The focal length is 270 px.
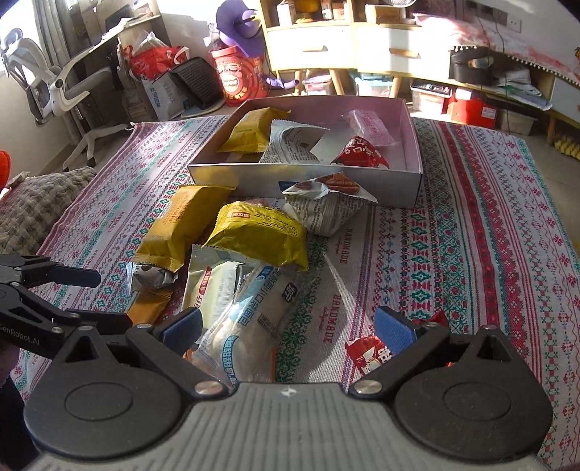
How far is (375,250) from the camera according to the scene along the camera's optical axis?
0.752 ft

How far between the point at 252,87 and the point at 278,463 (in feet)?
4.84

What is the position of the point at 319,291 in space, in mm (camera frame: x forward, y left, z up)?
(213, -25, -35)

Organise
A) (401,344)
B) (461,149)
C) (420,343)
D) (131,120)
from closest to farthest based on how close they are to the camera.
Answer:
(420,343), (401,344), (461,149), (131,120)

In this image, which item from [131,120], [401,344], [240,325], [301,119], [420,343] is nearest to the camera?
[420,343]

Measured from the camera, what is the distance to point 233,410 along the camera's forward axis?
48 mm

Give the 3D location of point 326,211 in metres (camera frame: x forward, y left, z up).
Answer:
(0.215, -0.031, 0.028)

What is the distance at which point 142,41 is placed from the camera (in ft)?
3.44

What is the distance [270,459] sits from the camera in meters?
0.04

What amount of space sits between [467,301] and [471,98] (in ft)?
3.76

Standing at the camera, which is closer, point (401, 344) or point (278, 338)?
point (401, 344)

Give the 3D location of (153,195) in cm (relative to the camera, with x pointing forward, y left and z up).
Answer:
(34.8, 19.2, 7.3)

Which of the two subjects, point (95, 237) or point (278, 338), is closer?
point (278, 338)

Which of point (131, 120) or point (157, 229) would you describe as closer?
point (157, 229)

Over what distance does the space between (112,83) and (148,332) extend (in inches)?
75.82

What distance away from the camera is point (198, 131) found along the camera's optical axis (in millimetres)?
448

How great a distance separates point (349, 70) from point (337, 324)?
1.23m

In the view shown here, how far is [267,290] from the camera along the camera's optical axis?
0.19m

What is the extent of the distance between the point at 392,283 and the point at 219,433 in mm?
193

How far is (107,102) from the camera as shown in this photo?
136.2 cm

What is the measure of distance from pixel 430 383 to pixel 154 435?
62mm

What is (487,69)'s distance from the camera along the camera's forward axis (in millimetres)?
671

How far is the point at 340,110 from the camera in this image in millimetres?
371
